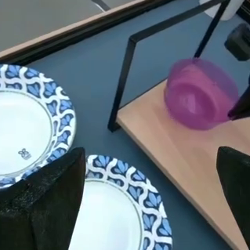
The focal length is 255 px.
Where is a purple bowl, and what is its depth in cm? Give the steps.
Position in the image: (197, 95)
Edge pixels: (167, 79), (229, 109)
Apparent size = sqrt((229 - 167)**2 + (109 - 79)**2) = 69 px
True size ~ 10.3 cm
Depth = focal length * true size / apparent size = 255 * 10.3 / 69 = 38.1 cm
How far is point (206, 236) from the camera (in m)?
0.361
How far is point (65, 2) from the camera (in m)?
1.830
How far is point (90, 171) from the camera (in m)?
0.339
